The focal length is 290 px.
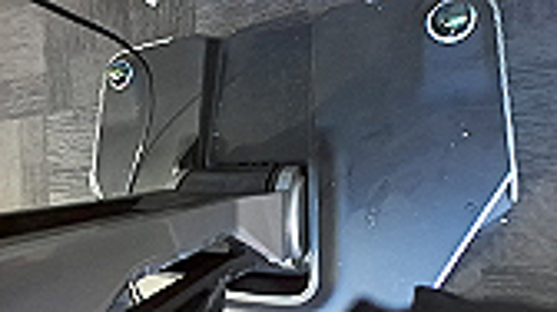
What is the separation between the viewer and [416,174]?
36.1 cm

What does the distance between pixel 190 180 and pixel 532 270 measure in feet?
2.11

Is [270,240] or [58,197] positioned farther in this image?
[58,197]

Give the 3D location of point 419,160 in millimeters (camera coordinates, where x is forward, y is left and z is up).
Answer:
(362, -187, -3)

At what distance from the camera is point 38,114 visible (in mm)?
1010

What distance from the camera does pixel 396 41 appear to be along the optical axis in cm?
39.0

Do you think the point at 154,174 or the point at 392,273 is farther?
the point at 154,174

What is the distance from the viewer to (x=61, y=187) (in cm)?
96.1

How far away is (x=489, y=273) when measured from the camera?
0.57 m

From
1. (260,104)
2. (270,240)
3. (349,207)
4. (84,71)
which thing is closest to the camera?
(270,240)

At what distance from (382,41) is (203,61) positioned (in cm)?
28.7

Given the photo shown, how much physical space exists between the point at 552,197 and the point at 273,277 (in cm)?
54.9

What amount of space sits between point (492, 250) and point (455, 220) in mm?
335

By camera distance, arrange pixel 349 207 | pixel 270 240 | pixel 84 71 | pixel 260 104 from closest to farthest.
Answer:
pixel 270 240
pixel 349 207
pixel 260 104
pixel 84 71

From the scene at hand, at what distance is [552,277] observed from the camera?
1.749ft

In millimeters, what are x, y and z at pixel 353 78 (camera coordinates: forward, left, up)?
(404, -115, 113)

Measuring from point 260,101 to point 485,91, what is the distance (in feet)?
1.01

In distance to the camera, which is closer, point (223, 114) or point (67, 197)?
point (223, 114)

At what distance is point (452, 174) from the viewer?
34.8cm

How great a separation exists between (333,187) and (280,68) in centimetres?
22.4

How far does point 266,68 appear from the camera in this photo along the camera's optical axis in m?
0.49

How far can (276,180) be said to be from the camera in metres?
0.34

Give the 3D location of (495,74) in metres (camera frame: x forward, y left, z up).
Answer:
(0.346, -0.271, 0.101)
